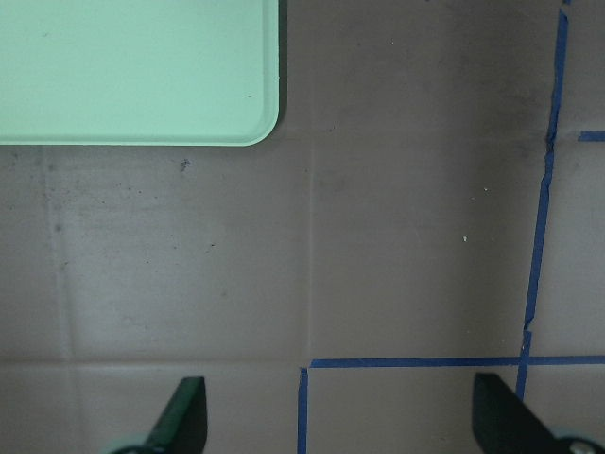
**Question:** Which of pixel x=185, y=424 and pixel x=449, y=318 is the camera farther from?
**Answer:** Pixel x=449, y=318

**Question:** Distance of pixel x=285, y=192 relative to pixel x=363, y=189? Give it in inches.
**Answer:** Approx. 3.0 in

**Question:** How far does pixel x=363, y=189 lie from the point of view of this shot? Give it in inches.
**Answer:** Approx. 16.9 in

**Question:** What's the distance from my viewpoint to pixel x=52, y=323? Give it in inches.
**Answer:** Approx. 17.7 in

